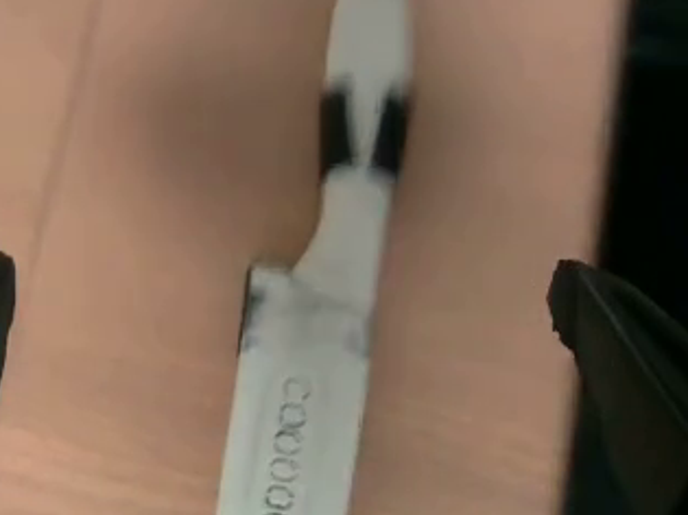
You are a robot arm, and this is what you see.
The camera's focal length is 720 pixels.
Is the separation between the knife at (302, 448) and the camera under 21 inches?
1: No 2: Yes
2
Tell me the distance from the camera to the spot at (317, 190).
1: 6.4 inches 2: 10.6 inches
2
Where along the depth axis is the spot at (29, 103), counting from the camera?
1: 1.5 inches 2: 5.6 inches 3: 2.9 inches 4: 10.7 inches
4
Please identify which of the spot at (505, 5) and the spot at (127, 415) is nearest the camera.
1: the spot at (505, 5) 2: the spot at (127, 415)
2
